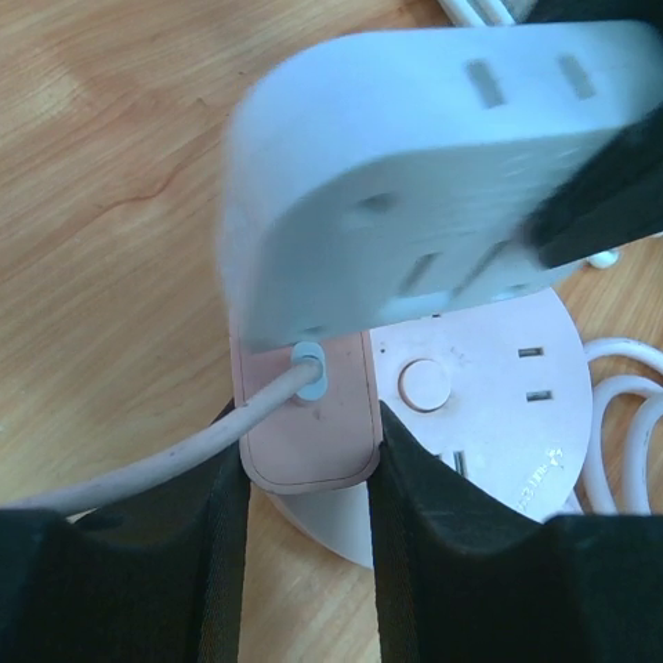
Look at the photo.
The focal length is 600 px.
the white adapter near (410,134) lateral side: right
